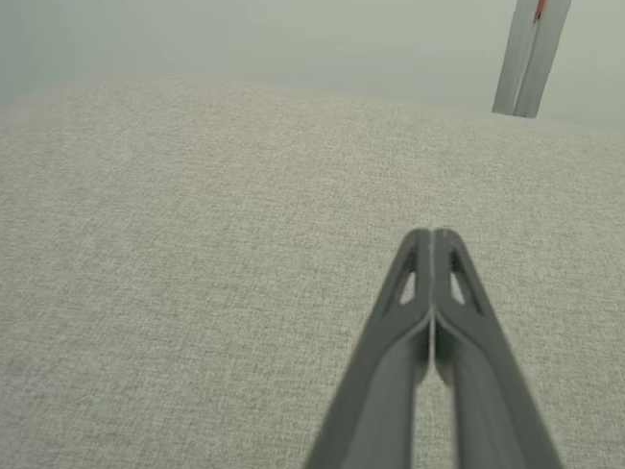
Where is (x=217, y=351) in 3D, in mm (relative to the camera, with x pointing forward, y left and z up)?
(215, 39, -50)

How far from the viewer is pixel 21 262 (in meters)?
0.263

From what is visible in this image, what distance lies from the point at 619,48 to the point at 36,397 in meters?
0.784

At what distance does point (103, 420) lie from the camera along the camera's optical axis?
0.197 metres

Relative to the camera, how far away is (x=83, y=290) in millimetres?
246

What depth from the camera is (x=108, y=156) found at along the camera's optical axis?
345 mm

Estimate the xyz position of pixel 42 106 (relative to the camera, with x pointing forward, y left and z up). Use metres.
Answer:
(0.428, 0.217, 0.106)

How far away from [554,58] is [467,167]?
473 millimetres

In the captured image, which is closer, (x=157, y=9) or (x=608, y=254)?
(x=608, y=254)

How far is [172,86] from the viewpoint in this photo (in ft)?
1.500

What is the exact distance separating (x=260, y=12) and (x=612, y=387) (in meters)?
0.696

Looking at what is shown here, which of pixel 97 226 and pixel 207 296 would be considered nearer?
pixel 207 296

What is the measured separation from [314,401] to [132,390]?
0.238ft

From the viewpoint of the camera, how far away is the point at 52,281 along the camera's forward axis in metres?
0.252

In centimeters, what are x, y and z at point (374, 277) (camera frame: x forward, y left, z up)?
(24.2, -3.3, -2.2)

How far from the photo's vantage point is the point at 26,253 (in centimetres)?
26.9

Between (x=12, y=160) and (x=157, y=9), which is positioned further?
(x=157, y=9)

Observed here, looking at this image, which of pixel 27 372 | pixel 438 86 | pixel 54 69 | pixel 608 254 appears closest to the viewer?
pixel 27 372

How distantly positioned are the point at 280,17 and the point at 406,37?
191 millimetres

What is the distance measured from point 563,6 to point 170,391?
70.2 centimetres

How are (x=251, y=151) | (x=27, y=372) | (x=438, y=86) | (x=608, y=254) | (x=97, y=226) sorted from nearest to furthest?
1. (x=27, y=372)
2. (x=608, y=254)
3. (x=97, y=226)
4. (x=251, y=151)
5. (x=438, y=86)

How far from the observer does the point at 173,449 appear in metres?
0.187

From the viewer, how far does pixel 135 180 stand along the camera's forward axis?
0.318 m
